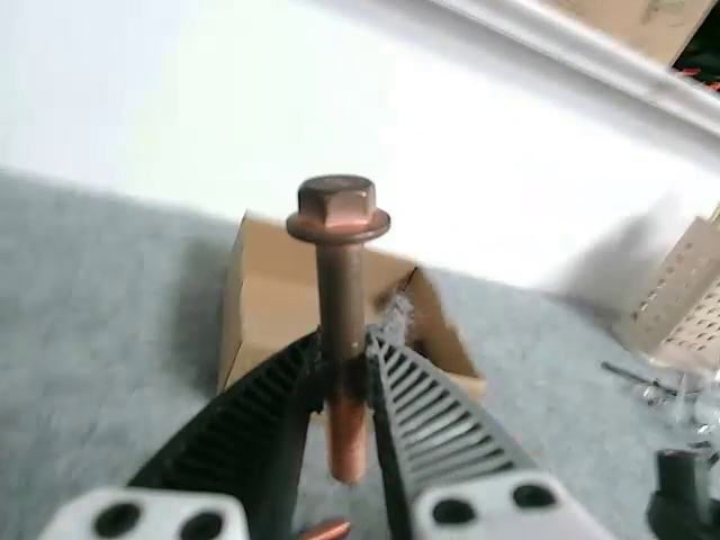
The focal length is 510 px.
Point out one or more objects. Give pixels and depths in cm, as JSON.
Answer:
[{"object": "copper bolt", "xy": [339, 326], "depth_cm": 11.3}]

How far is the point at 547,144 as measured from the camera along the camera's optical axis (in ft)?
1.679

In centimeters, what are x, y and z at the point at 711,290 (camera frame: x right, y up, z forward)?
(38.9, -2.2, 56.3)

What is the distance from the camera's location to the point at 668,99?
52.3 cm

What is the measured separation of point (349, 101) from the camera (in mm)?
438

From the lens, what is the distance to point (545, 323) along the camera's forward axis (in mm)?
557

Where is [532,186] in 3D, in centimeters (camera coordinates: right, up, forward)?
(18.1, 8.8, 53.2)

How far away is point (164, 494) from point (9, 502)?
6.94 inches

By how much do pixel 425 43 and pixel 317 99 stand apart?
10.3 centimetres

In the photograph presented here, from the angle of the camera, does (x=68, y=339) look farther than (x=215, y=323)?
No

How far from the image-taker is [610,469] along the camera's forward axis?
37.5 cm

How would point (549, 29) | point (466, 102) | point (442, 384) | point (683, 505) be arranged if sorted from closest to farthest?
point (442, 384) → point (683, 505) → point (549, 29) → point (466, 102)

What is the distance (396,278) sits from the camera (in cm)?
42.5

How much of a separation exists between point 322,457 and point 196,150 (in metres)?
0.280

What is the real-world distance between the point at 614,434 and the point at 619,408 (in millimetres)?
48

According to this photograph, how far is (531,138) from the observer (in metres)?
0.504

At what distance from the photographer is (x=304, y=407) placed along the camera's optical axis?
0.106 metres

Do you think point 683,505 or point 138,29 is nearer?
point 683,505
